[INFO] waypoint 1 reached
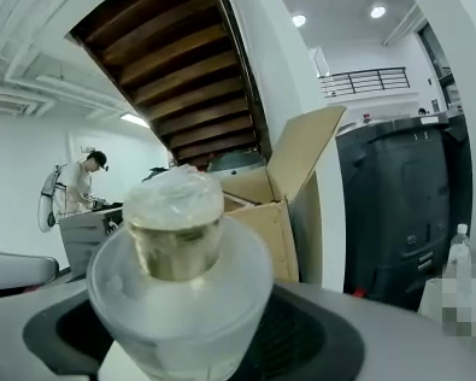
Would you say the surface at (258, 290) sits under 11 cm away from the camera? yes
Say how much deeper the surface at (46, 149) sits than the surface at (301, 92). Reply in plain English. In this image, the surface at (46, 149) is behind the surface at (301, 92) by roughly 84.6 cm.
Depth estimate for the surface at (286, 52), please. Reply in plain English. In camera coordinates, the surface at (286, 52) has a depth of 64.5 cm.
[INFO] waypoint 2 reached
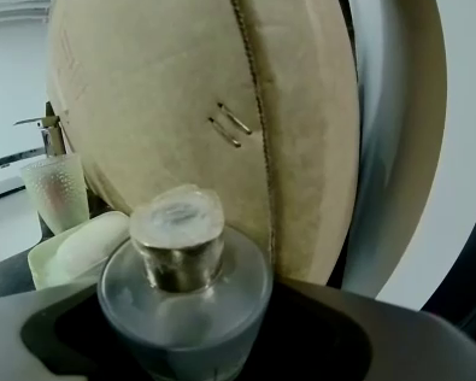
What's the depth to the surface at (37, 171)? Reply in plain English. In camera coordinates, the surface at (37, 171) has a depth of 11.9 cm.
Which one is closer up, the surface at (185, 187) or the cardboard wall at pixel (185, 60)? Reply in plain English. Checking the surface at (185, 187) against the cardboard wall at pixel (185, 60), the one with less depth is the cardboard wall at pixel (185, 60).
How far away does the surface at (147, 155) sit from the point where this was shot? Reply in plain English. The surface at (147, 155) appears at a camera distance of 10.3 cm.
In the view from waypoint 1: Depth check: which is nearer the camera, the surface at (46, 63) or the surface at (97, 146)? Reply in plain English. For the surface at (46, 63) versus the surface at (97, 146), closer to the camera is the surface at (46, 63).
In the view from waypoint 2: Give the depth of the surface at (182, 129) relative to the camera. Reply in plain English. From the lens, the surface at (182, 129) is about 7.6 cm away.
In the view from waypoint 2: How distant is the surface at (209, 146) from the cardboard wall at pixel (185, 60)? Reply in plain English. The distance of the cardboard wall at pixel (185, 60) from the surface at (209, 146) is about 3.4 cm.
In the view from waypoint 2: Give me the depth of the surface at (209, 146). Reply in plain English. The distance between the lens and the surface at (209, 146) is 7.4 cm.
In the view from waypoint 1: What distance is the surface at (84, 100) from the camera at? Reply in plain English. From the lens, the surface at (84, 100) is about 171.2 cm away.
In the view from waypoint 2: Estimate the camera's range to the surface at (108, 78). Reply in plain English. The distance from the camera to the surface at (108, 78) is 8.2 cm.
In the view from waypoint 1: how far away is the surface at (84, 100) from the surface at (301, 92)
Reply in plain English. The direct distance between the surface at (301, 92) and the surface at (84, 100) works out to 261.5 cm.
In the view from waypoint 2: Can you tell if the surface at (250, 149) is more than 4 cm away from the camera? yes
